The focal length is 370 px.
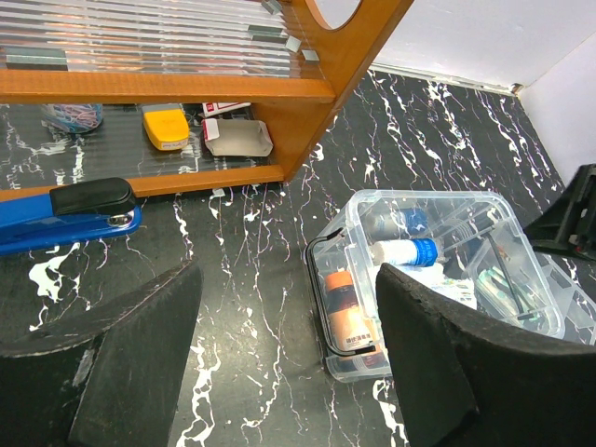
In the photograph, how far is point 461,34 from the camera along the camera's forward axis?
645 millimetres

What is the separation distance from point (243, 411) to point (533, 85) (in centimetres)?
90.1

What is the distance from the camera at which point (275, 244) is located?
0.418m

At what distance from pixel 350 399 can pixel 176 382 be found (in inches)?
11.71

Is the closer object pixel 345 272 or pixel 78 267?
pixel 78 267

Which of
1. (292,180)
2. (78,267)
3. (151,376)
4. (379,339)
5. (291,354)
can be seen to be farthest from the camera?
(292,180)

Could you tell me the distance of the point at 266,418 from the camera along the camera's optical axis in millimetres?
336

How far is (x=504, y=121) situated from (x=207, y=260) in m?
0.662

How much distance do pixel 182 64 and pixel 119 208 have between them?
13.6cm

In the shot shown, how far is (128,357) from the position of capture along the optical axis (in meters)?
0.086

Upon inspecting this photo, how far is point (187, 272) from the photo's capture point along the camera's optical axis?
13.2cm

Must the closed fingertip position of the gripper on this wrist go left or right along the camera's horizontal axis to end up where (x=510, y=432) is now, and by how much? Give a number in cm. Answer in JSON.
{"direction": "right", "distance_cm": 3.9}

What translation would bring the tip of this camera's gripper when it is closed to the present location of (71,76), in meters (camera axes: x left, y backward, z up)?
(0.141, -0.086, 0.116)

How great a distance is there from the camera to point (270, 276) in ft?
1.309

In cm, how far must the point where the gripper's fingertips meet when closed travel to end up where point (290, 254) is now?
27.0

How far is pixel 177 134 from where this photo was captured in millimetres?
398

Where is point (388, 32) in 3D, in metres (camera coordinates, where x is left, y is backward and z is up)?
(-0.072, -0.266, 0.143)

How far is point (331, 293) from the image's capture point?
0.379 m

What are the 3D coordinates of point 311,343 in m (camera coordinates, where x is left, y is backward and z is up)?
(-0.021, -0.383, -0.123)

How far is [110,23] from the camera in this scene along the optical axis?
0.279 m

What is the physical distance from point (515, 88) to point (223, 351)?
85.5cm

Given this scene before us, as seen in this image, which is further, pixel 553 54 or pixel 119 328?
pixel 553 54

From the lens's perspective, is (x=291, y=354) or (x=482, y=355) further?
(x=291, y=354)

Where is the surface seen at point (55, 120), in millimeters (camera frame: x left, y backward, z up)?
(239, -365, 107)

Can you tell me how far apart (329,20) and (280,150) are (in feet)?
0.885

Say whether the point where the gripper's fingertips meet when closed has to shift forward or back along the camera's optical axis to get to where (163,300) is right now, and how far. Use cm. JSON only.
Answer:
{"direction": "back", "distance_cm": 4.2}

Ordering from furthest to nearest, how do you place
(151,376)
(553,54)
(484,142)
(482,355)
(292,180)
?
(553,54), (484,142), (292,180), (151,376), (482,355)
